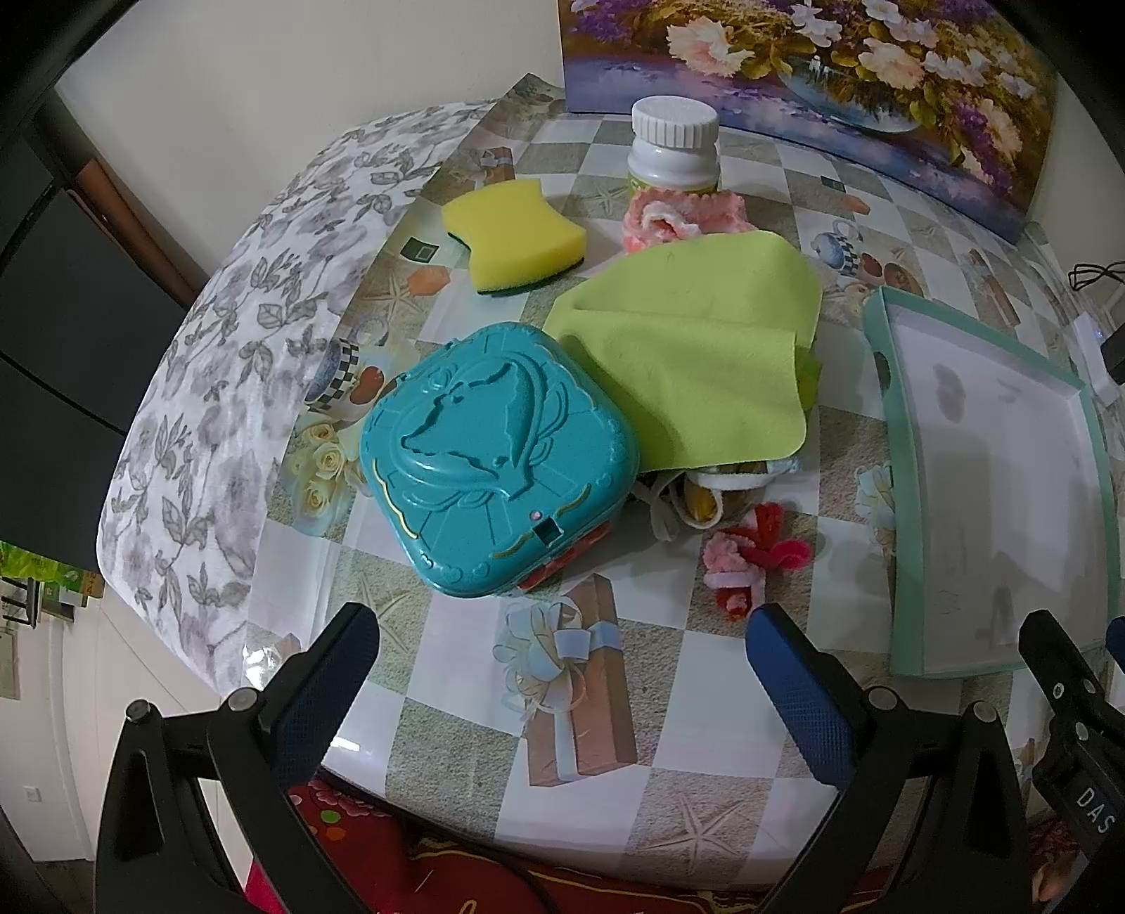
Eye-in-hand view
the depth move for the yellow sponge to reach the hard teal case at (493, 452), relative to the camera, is closer
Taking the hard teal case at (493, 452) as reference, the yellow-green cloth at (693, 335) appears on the right side in the photo.
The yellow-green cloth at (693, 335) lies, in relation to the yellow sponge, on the right side of it in the image.
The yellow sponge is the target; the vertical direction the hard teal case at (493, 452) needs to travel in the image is up.
